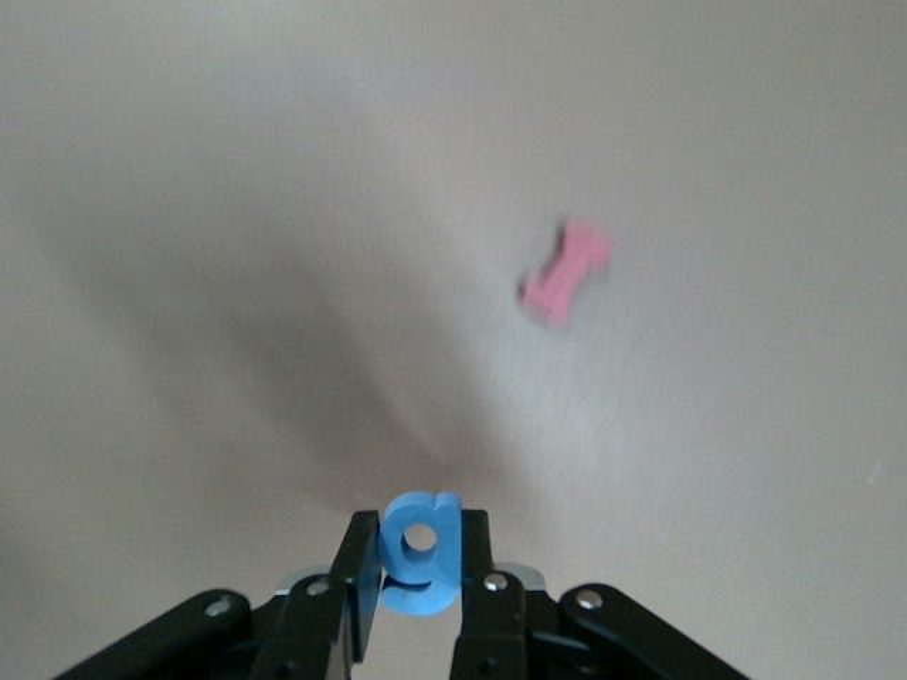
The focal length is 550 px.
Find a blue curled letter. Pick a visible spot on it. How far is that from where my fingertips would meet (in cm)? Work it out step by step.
Where the fingertips would meet: pixel (420, 541), depth ≈ 16.4 cm
Blue curled letter: pixel (423, 577), depth ≈ 14.5 cm
Ahead = object depth - fingertip depth = 14.5 - 16.4 = -1.9 cm
Right of the fingertips ≈ 0.2 cm
Down from the fingertips ≈ 0.3 cm
Distance = sqrt(ahead^2 + right^2 + down^2) = sqrt((-1.9)^2 + 0.2^2 + 0.3^2) = 1.9 cm
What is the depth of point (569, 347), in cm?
18.1
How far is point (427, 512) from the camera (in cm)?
14.5
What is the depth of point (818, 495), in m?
0.187
